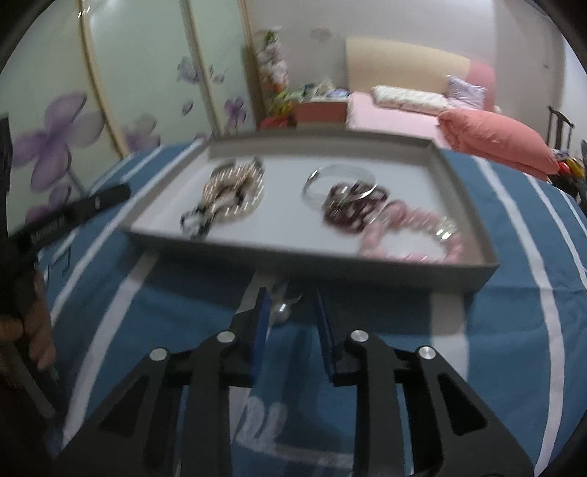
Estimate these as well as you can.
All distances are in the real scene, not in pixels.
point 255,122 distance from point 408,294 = 2193 millimeters
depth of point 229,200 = 221 millimeters
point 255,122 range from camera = 1947 millimeters
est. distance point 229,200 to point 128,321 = 153 millimeters
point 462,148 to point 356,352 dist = 1192 millimeters
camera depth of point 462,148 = 800 millimeters
